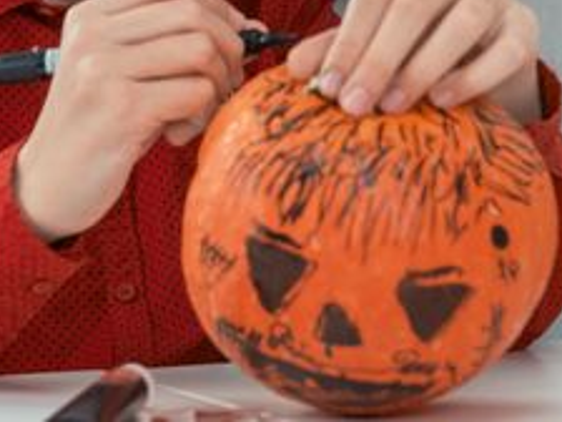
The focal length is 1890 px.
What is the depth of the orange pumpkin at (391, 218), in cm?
90.5
